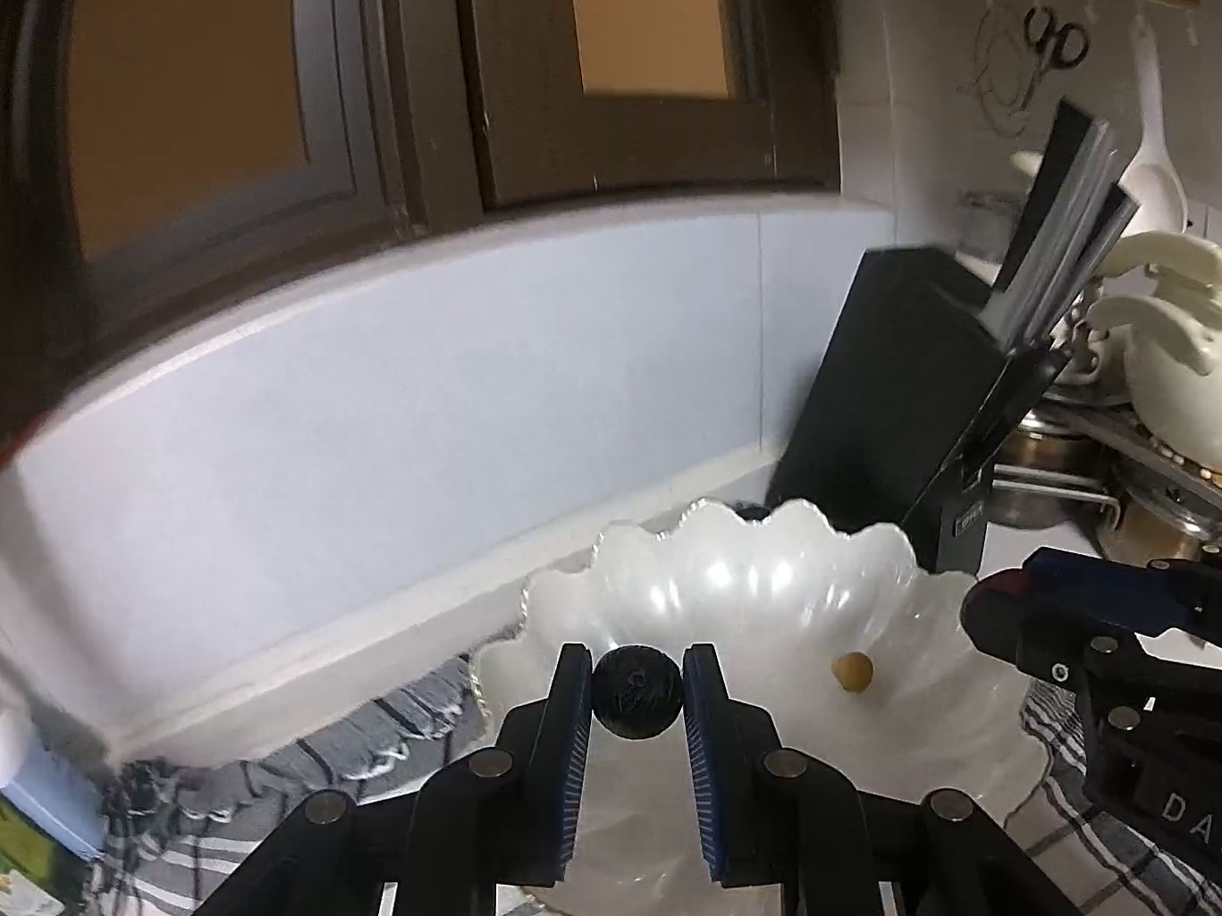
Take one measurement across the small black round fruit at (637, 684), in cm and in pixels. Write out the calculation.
Physical span ≈ 2.2 cm
Opposite edges: (637, 645), (637, 740)
Span in pixels = 740 − 645 = 95 px
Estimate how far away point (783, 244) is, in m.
0.370
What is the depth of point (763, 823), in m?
0.070
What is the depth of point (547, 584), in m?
0.312
